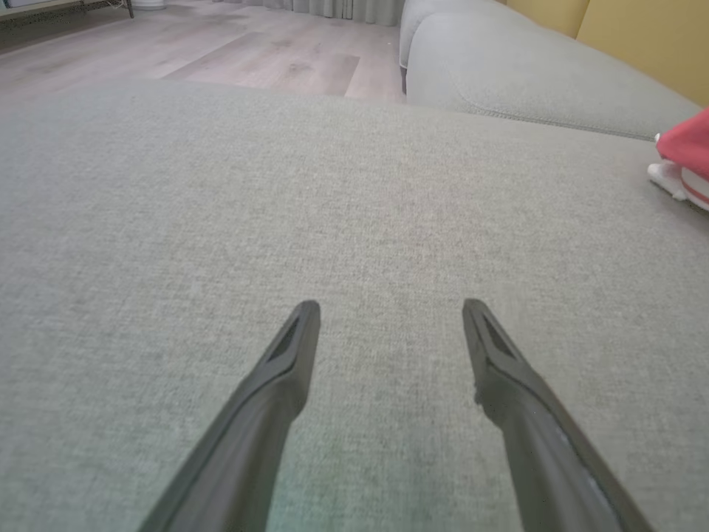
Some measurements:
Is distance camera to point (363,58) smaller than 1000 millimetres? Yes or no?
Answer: No
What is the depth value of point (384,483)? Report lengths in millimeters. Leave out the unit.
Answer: 104
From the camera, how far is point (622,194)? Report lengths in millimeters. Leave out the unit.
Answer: 227
